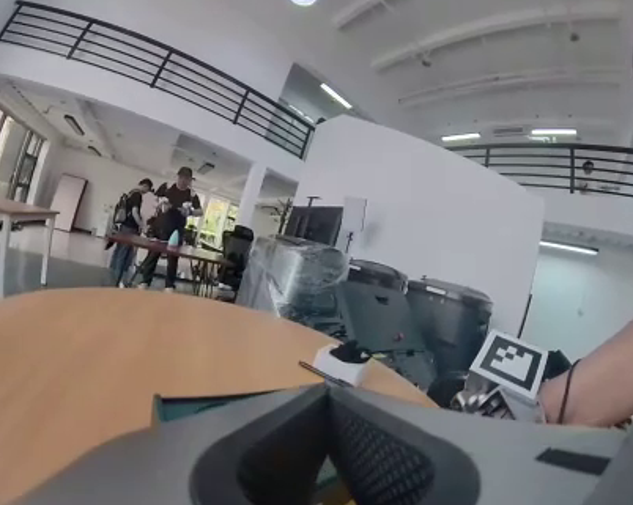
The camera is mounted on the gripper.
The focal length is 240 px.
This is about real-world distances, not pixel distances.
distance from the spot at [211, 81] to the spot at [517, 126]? I get 8.10 metres.
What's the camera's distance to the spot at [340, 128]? Around 4.72 metres.
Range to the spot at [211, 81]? Its depth is about 4.01 metres.
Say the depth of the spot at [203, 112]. It's about 4.10 metres away.
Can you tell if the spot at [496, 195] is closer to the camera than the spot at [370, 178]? Yes
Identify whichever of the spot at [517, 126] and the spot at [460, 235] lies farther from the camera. The spot at [517, 126] is deeper.
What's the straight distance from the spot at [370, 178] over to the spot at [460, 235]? That's roughly 1.83 metres.
